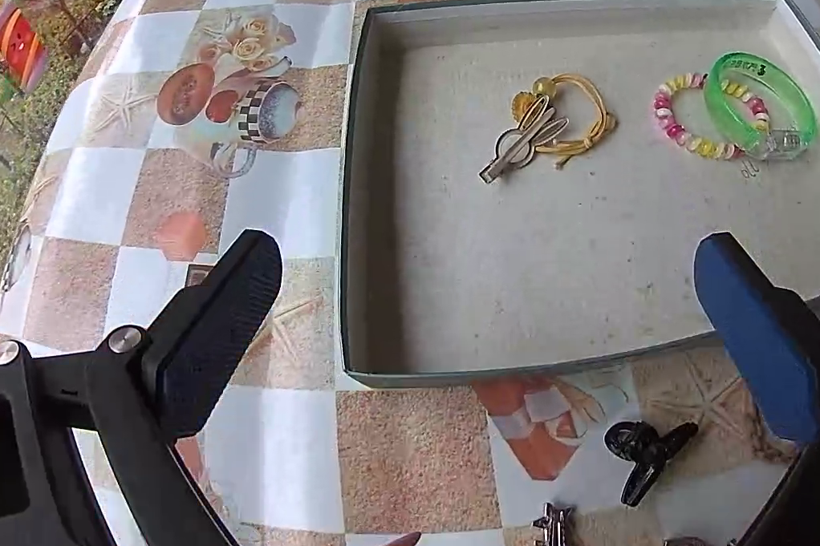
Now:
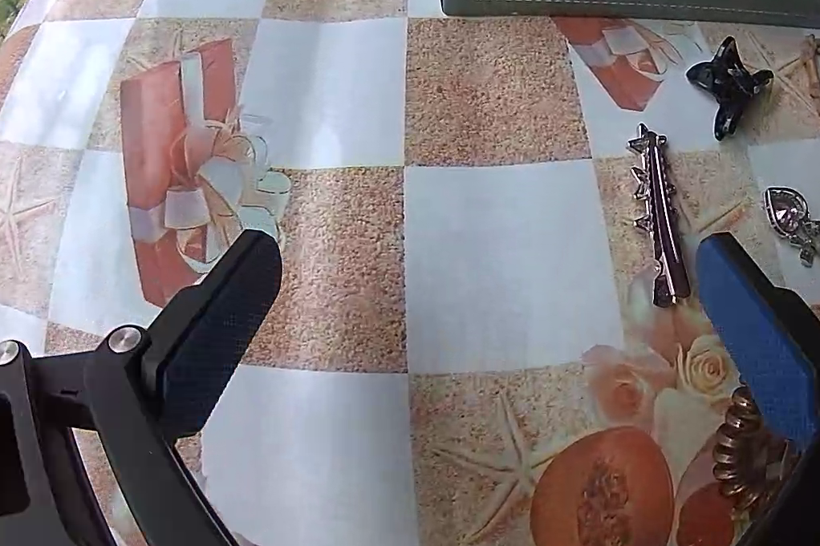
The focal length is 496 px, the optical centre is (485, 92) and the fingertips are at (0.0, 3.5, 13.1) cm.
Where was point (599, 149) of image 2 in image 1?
[509, 519]
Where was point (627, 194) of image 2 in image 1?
out of view
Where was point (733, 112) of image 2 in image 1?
[644, 480]
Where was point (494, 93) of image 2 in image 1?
[416, 470]
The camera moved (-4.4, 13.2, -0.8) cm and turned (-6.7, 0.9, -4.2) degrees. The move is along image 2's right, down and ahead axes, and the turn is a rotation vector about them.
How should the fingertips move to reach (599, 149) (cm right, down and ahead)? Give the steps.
Match in image 1: (509, 519)
Lens distortion: too large to triangulate
Estimated depth ~ 16.8 cm
Right of the camera ~ 4.0 cm
Down from the camera ~ 2.0 cm
From the fingertips = (right, down, depth) - fingertips = (4.0, 2.0, 16.8) - (0.0, 3.5, 13.1) = (4.0, -1.5, 3.7) cm
Is that point where the fingertips would close? no
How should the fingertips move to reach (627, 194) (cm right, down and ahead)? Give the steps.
Match in image 1: out of view, so can't triangulate
Estimated depth ~ 15.9 cm
Right of the camera ~ 4.8 cm
Down from the camera ~ 3.4 cm
From the fingertips = (right, down, depth) - fingertips = (4.8, 3.4, 15.9) - (0.0, 3.5, 13.1) = (4.8, -0.1, 2.8) cm
Is that point where the fingertips would close? no
